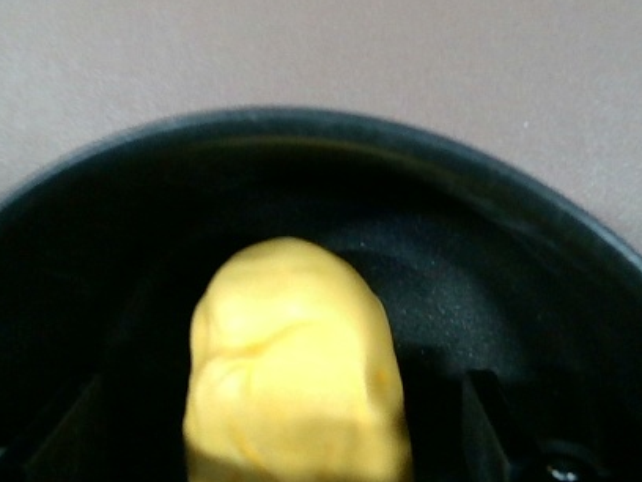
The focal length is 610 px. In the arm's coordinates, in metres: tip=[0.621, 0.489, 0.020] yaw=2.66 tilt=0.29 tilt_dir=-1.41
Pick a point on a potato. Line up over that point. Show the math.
Potato: pixel (288, 366)
Going straight down, the gripper lands at: (284, 385)
Gap right in the image: about 0.008 m
Gap up in the image: about 0.012 m
Image right, in the arm's axes = (cos(yaw), sin(yaw)) = (cos(2.66), sin(2.66)) = (-0.886, 0.463)
Image up, in the arm's axes = (-sin(yaw), cos(yaw)) = (-0.463, -0.886)
Move = gap right * image right + gap up * image up = 0.008 * (-0.886, 0.463) + 0.012 * (-0.463, -0.886) = (-0.013, -0.007) m
Goal = tip + move = (0.621, 0.489) + (-0.013, -0.007) = (0.608, 0.482) m
Length of the move = sqrt((-0.013)^2 + (-0.007)^2) = 0.015 m
Lined up before the move (within 0.02 m)? 0.015 < 0.02, so yes
